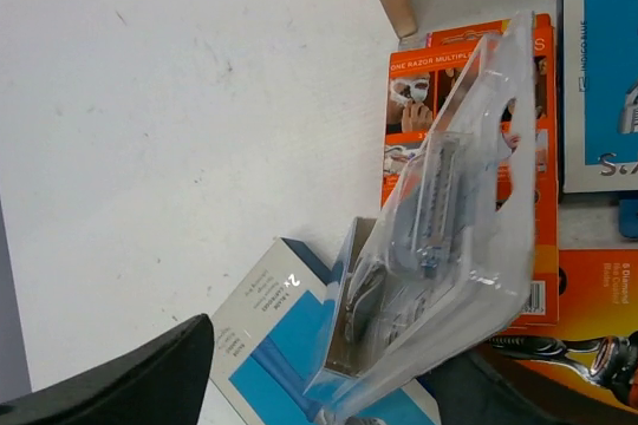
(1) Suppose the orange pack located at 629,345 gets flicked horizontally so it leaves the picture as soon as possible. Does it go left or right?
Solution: right
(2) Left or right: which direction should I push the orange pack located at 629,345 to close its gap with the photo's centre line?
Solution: left
